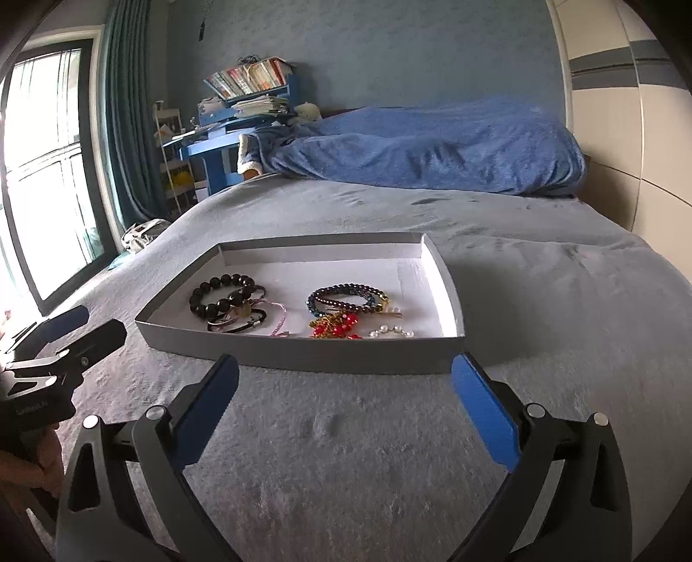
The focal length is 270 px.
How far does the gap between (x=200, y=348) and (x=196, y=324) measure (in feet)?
0.22

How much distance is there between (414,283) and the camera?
28.3 centimetres

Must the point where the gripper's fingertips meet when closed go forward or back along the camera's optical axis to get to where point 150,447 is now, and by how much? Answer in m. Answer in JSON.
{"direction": "back", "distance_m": 0.082}

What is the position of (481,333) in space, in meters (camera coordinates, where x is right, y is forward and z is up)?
(0.122, 0.210, -0.043)

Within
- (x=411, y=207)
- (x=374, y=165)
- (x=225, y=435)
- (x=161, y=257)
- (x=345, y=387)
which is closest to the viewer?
(x=225, y=435)

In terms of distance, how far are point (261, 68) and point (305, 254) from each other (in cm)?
169.0

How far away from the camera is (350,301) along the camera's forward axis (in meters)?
0.27

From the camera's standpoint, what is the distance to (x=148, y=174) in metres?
1.51

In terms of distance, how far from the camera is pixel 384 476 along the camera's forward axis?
11.7cm

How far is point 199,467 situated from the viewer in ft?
0.39

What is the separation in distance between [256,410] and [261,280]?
185mm

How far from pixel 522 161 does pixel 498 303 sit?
0.75 meters

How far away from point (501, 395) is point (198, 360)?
0.744 feet

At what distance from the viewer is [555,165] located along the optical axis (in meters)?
0.60

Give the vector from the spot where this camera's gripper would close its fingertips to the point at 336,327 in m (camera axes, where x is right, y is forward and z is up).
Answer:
(-0.006, 0.093, 0.000)

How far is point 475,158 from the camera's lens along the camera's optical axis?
0.78 meters

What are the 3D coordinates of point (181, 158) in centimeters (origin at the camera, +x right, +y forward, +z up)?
(-105.4, 136.9, 82.4)

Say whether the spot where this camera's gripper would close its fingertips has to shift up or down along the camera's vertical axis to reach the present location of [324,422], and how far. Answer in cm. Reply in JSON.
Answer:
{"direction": "down", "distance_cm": 5.2}

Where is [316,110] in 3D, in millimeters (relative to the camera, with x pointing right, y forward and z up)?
(-164, 1429, 1098)

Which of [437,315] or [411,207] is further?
[411,207]

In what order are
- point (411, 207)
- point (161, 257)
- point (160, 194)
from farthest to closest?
point (160, 194) → point (411, 207) → point (161, 257)

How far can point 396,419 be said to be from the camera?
0.15 m

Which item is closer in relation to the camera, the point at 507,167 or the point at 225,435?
the point at 225,435

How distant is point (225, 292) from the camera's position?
0.30 m

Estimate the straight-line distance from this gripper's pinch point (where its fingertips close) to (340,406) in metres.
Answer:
0.06

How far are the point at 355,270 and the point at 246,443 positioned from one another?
0.23m

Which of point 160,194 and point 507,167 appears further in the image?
point 160,194
